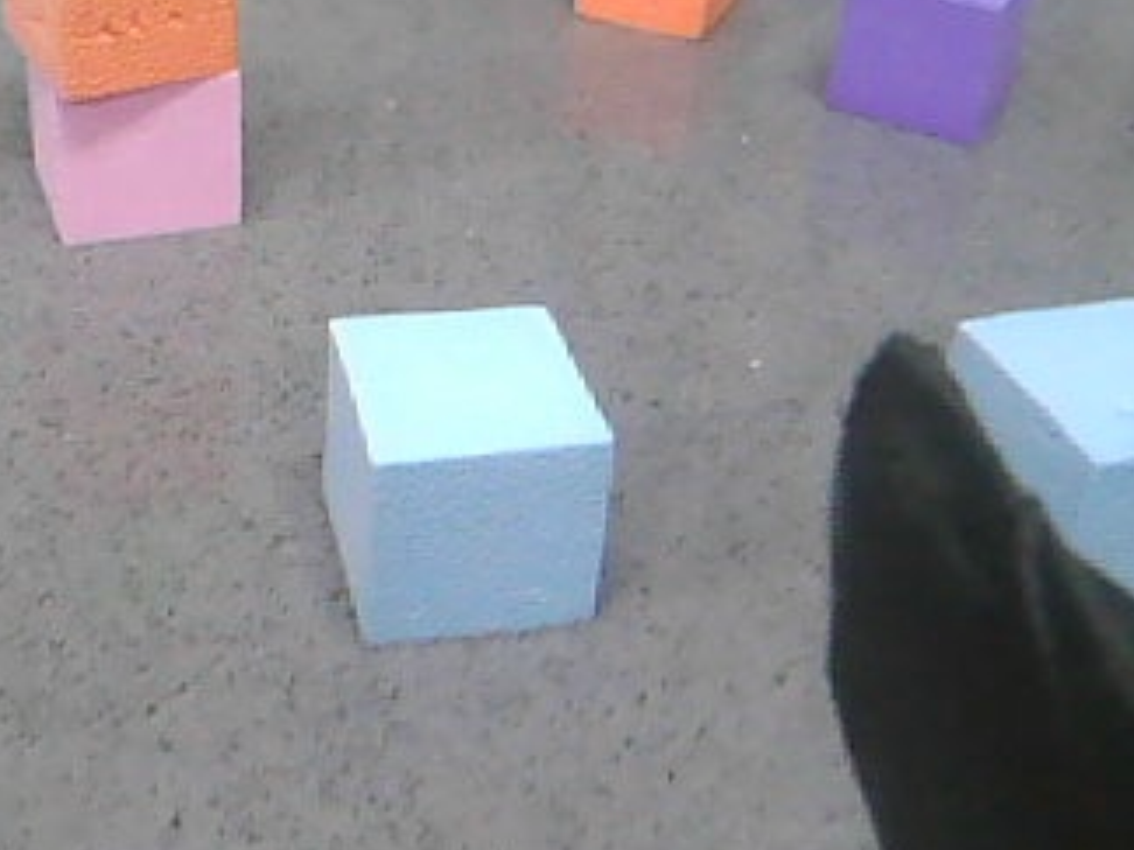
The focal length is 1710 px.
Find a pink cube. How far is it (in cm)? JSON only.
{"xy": [134, 166], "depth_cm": 57.1}
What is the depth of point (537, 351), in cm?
43.7
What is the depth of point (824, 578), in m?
0.453
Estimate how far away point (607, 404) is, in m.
0.516
